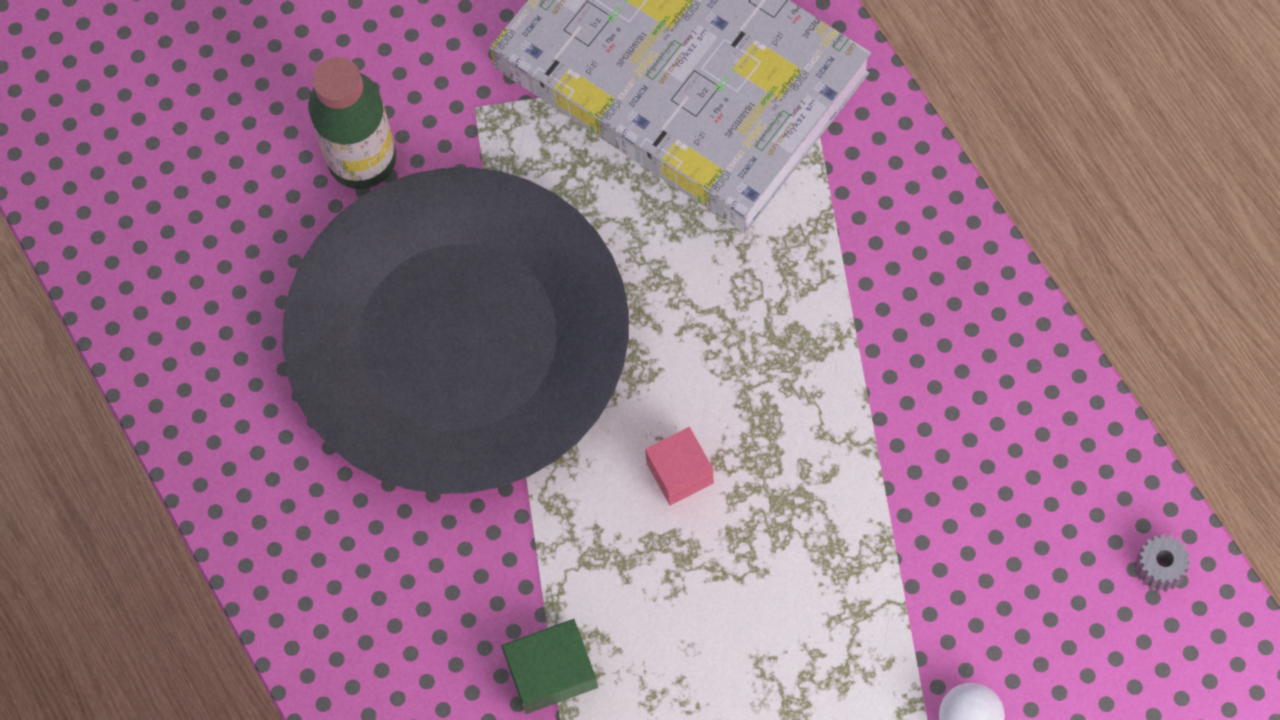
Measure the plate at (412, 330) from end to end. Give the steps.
Physical span ~ 22.4 cm
Endpoints: (283, 330), (628, 330)
Apparent span = 628 - 283 = 345 px
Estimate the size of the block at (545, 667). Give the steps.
Physical span ~ 4.7 cm
Endpoints: (513, 679), (586, 653)
Apparent span = sqrt((586 - 513)**2 + (679 - 653)**2) = 77 px
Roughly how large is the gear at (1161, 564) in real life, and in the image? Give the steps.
Physical span ~ 3.4 cm
Endpoints: (1149, 589), (1174, 540)
Apparent span = sqrt((1174 - 1149)**2 + (589 - 540)**2) = 55 px
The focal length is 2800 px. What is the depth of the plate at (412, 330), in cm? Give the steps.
Distance from the camera = focal length * physical span / apparent span = 2800 * 22.4 / 345 = 181.8 cm
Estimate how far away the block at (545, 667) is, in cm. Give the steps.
Distance from the camera = focal length * physical span / apparent span = 2800 * 4.7 / 77 = 170.9 cm
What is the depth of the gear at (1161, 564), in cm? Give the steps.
Distance from the camera = focal length * physical span / apparent span = 2800 * 3.4 / 55 = 173.1 cm
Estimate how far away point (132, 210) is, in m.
1.87
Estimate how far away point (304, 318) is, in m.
1.82
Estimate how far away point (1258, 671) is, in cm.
174.1
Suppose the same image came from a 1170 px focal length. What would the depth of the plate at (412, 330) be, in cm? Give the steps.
Distance from the camera = focal length * physical span / apparent span = 1170 * 22.4 / 345 = 76.0 cm
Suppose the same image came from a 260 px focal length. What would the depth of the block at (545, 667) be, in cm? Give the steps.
Distance from the camera = focal length * physical span / apparent span = 260 * 4.7 / 77 = 15.9 cm
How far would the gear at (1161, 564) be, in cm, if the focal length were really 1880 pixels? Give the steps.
Distance from the camera = focal length * physical span / apparent span = 1880 * 3.4 / 55 = 116.2 cm
